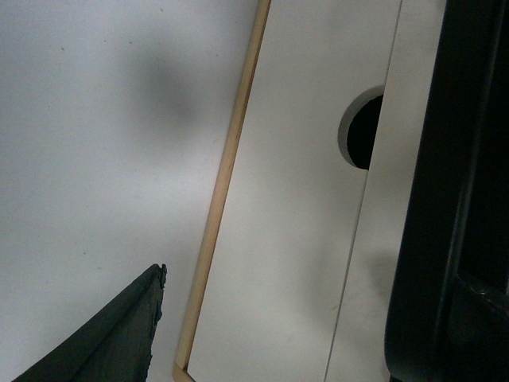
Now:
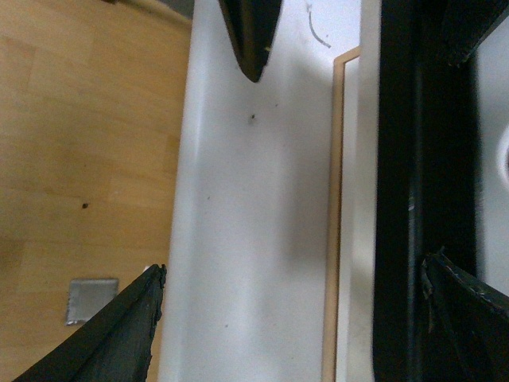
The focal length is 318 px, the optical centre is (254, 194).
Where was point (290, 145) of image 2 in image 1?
[176, 20]
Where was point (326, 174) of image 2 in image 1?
[233, 82]
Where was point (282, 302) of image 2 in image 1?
[122, 240]
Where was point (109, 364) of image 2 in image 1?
on the gripper
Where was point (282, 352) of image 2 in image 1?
hidden
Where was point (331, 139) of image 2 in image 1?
[250, 36]
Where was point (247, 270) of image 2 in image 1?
[59, 181]
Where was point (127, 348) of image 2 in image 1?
on the gripper
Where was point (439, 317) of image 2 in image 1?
on the gripper
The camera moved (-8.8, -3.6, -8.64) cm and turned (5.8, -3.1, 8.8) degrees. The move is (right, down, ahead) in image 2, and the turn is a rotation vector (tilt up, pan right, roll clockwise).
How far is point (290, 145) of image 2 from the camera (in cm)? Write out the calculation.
Match in image 1: (176, 20)
Lens distortion: small
Corrected for the turn = (176, 20) rotated by (-5.8, 3.1, -8.8) degrees = (175, 73)
Shift in x = 175 - 290 = -115 px
Pixels from centre = 175 - 254 = -79 px
Depth = (focal length * move right - pixels from centre * move ahead) / shift = (318 * (-8.8) - (-79) * (-8.64)) / (-115) = (-2798.4 - 682.56) / (-115) = -3480.96 / (-115) = 30.3 cm
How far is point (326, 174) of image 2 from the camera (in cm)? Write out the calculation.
Match in image 1: (233, 82)
Lens distortion: small
Corrected for the turn = (233, 82) rotated by (-5.8, 3.1, -8.8) degrees = (237, 120)
Shift in x = 237 - 326 = -89 px
Pixels from centre = 237 - 254 = -17 px
Depth = (focal length * move right - pixels from centre * move ahead) / shift = (318 * (-8.8) - (-17) * (-8.64)) / (-89) = (-2798.4 - 146.88) / (-89) = -2945.28 / (-89) = 33.1 cm
